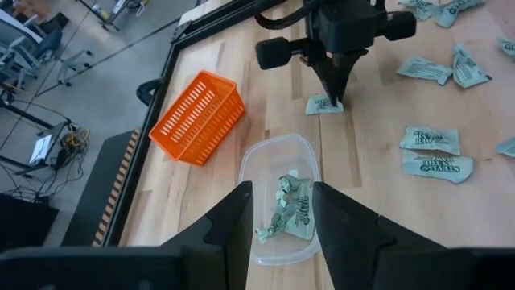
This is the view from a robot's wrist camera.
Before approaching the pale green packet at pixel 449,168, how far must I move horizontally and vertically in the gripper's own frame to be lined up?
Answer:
Right: 17.3 centimeters, then down: 4.9 centimeters.
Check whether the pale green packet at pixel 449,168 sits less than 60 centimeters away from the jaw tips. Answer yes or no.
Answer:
Yes.
